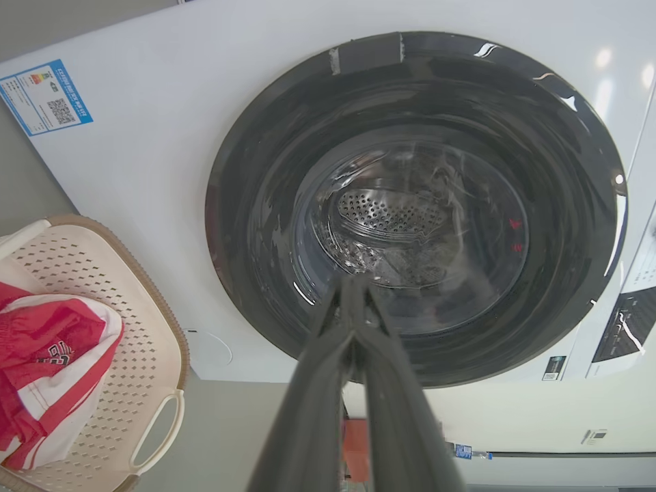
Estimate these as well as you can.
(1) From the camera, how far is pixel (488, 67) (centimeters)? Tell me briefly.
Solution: About 31.2 cm from the camera.
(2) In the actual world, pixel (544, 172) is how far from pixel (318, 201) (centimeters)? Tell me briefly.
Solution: About 27.2 cm, straight-line.
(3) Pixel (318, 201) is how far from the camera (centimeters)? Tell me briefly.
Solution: It's roughly 45.0 cm from the lens.
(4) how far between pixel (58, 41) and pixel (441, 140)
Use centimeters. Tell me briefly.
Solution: roughly 44.3 cm
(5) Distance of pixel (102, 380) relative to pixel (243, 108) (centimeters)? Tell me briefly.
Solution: About 44.6 cm apart.
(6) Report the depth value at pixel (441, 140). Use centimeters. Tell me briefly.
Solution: Roughly 36.9 cm from the viewpoint.
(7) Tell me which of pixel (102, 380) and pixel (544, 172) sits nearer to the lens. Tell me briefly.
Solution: Pixel (544, 172) is nearer.
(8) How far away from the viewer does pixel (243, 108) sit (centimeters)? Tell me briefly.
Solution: It's about 39.3 cm away.
